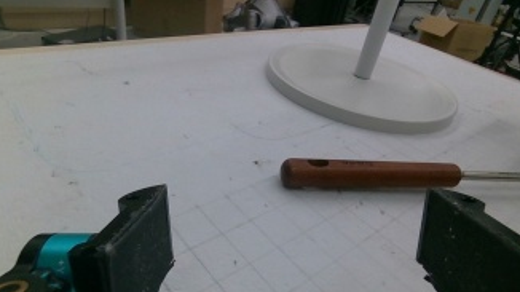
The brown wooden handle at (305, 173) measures 1.7 cm across.
